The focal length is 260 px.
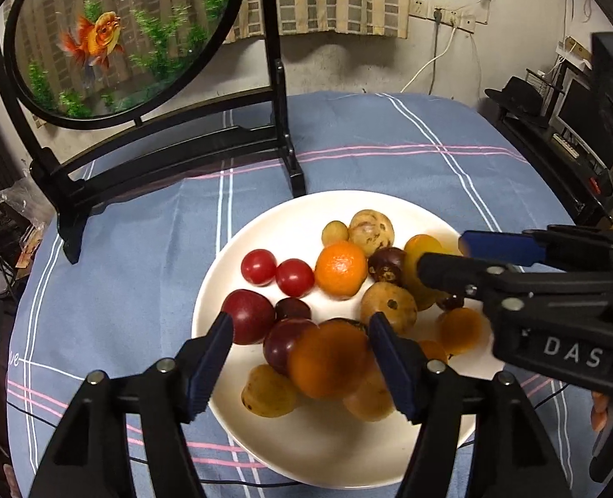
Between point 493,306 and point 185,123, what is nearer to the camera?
point 493,306

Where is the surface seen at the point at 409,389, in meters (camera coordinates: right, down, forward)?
(0.033, 0.045, 0.069)

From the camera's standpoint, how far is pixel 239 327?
0.17m

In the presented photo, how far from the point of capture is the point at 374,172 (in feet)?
0.99

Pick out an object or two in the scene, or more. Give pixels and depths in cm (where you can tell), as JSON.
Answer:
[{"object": "round fish screen", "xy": [112, 47]}, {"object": "orange fruit", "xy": [328, 360], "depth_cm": 11.6}]

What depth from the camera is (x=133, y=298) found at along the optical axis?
219mm

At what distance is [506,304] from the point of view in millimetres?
59

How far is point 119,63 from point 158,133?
24.7 centimetres

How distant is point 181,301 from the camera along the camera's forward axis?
0.710ft

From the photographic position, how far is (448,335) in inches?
6.72

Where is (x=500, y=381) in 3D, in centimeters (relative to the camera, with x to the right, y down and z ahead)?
(6.8, 4.6, 6.1)

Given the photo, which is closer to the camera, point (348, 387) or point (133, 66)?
point (348, 387)

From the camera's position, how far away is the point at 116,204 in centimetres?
30.2

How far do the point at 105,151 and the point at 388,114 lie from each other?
430 mm

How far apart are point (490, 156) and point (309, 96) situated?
0.34m

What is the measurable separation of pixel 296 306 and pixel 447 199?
0.722ft

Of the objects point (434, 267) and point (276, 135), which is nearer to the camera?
point (434, 267)

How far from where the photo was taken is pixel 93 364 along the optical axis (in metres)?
0.17
